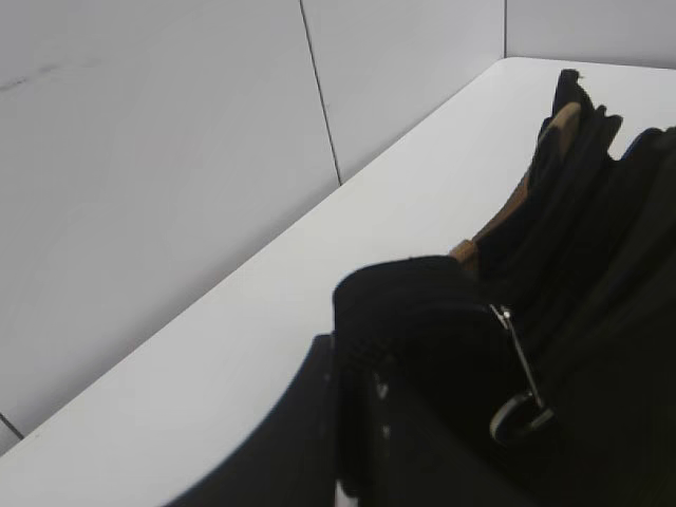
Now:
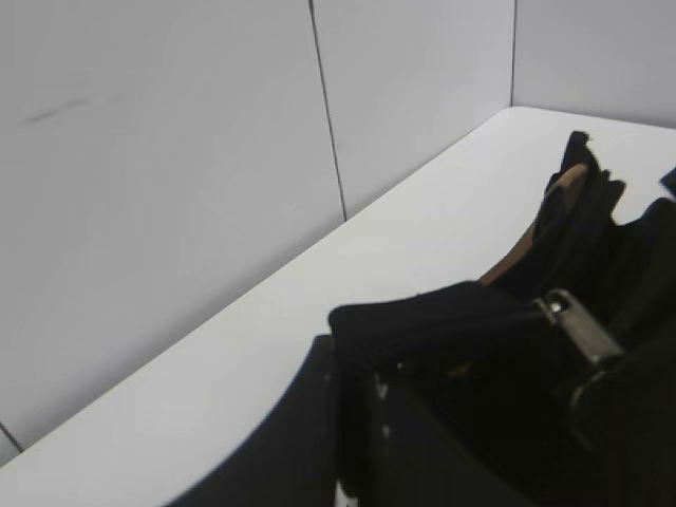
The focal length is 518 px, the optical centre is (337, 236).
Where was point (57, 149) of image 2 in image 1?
[30, 122]
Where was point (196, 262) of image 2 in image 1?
[188, 235]
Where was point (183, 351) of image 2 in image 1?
[181, 326]
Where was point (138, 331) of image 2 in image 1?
[134, 309]
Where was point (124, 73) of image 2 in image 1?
[94, 36]
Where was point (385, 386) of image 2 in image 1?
on the gripper
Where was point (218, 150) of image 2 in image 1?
[201, 116]
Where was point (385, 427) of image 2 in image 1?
on the gripper
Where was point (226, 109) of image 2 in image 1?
[207, 71]
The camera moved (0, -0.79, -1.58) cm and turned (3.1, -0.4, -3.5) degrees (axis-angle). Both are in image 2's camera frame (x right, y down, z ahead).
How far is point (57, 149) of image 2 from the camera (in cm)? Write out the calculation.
Same point in image 1: (30, 122)
Lens distortion: small
Without the rotation = (30, 122) rotated by (-3.1, 0.4, 3.5) degrees = (45, 133)
Parallax in y = 133 - 149 = -16 px
Pixels from centre = 133 - 236 = -103 px
Depth = (focal length · move down - pixels from centre · move ahead) / parallax = (518 · (-0.79) - (-103) · (-1.58)) / (-16) = (-409.22 - 162.74) / (-16) = -571.96 / (-16) = 35.7 cm
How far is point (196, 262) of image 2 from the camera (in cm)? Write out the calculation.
Same point in image 1: (188, 235)
Lens distortion: small
Without the rotation = (188, 235) rotated by (-3.1, 0.4, 3.5) degrees = (191, 254)
Parallax in y = 254 - 262 = -8 px, too small to triangulate
Estimated depth ≈ 47.1 cm
